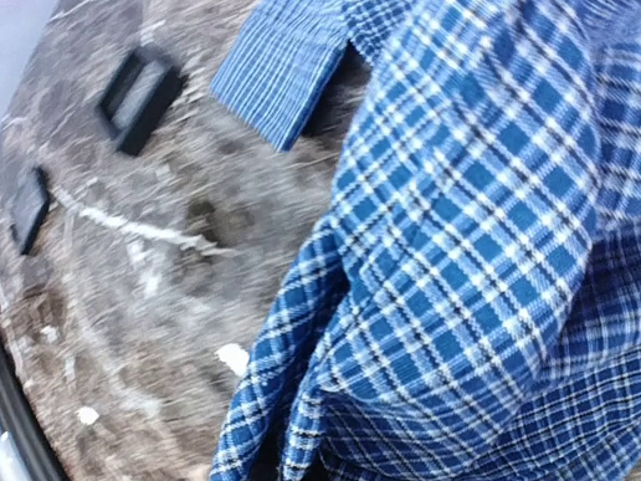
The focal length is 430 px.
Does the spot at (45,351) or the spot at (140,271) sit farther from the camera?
the spot at (45,351)

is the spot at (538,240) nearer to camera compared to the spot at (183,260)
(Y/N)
Y

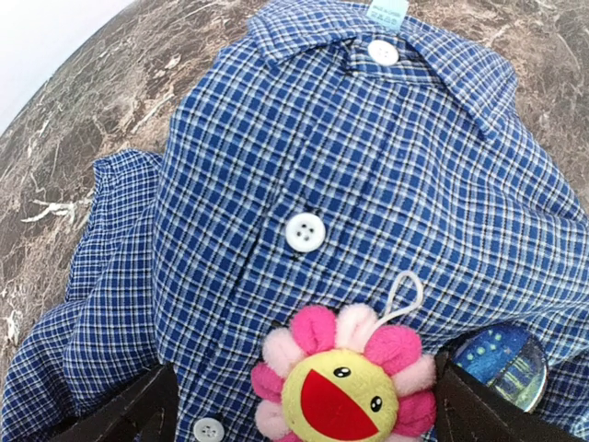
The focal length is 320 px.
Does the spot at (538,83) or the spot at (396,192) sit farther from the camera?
the spot at (538,83)

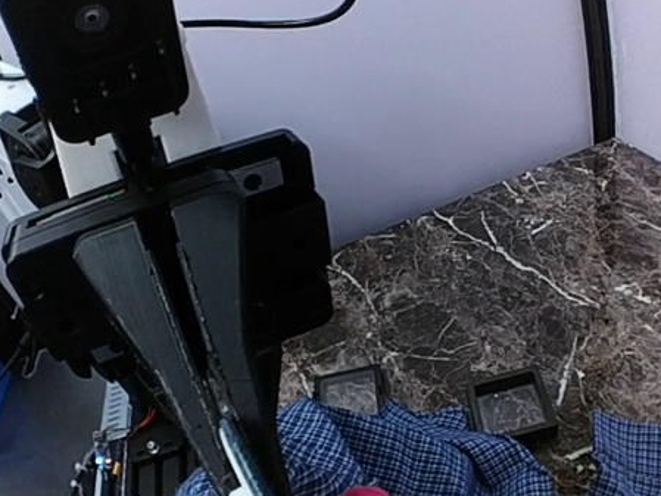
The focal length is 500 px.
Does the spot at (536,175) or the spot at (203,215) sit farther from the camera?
the spot at (536,175)

